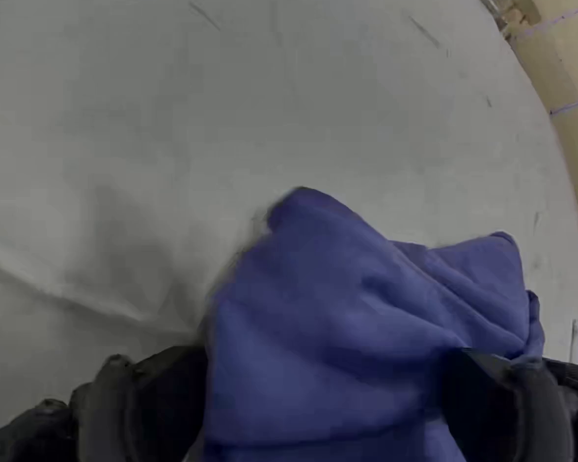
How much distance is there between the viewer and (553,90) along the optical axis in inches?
45.49

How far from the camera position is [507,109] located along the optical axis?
0.961 feet

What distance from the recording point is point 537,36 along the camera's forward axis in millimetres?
1266

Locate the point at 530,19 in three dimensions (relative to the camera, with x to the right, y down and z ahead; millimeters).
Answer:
(1109, -1028, 717)

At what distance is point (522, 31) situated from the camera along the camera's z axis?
1.40 meters

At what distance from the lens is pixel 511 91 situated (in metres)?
0.36

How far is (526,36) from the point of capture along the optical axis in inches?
53.90

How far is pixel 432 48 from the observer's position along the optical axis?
0.19 metres

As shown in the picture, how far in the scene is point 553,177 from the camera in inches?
17.56

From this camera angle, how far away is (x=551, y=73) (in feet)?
3.81
